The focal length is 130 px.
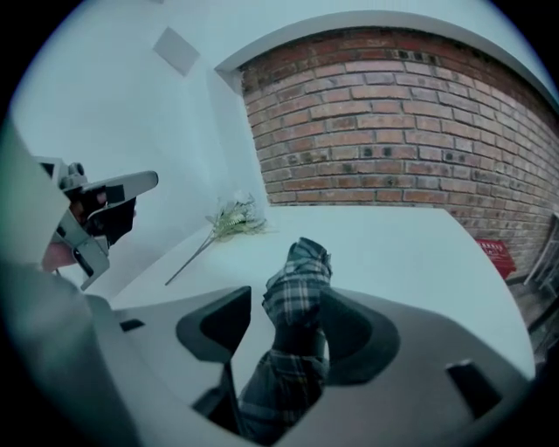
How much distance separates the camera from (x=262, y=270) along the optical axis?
0.738 feet

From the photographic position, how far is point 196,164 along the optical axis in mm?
510

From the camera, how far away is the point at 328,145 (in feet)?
1.597

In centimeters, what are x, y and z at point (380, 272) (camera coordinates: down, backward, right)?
(7.8, -17.0, 15.2)

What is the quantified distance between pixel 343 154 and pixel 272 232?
0.444 m

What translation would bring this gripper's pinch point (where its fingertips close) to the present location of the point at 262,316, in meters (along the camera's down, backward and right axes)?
(0.069, -0.043, -0.019)

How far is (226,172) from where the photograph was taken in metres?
0.512

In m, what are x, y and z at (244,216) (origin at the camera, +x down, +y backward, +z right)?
(-0.017, -0.320, -0.093)

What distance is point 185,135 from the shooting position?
442 millimetres

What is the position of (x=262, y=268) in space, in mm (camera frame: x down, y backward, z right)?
(83, -229, -36)

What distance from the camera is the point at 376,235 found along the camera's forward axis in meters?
0.241

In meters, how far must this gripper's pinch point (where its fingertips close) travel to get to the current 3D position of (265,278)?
0.110

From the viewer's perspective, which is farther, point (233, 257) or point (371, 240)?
point (233, 257)

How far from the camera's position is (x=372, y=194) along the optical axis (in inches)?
19.92

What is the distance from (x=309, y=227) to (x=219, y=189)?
0.469m

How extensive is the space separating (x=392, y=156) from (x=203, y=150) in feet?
2.640

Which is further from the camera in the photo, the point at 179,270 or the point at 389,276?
the point at 179,270

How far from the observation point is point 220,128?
0.448 m

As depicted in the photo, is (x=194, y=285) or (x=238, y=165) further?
(x=238, y=165)

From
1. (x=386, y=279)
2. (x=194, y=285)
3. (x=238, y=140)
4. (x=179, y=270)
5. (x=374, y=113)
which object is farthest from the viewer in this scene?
(x=238, y=140)

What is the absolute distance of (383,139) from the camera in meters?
0.385

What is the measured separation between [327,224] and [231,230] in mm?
249

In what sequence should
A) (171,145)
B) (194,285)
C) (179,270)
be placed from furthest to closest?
1. (171,145)
2. (179,270)
3. (194,285)

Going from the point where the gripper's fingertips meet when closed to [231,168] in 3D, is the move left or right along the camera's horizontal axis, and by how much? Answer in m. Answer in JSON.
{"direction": "left", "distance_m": 0.214}

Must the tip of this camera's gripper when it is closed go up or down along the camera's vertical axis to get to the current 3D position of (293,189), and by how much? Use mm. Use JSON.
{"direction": "up", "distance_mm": 220}

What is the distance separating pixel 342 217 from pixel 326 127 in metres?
0.400

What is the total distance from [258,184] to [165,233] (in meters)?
0.488
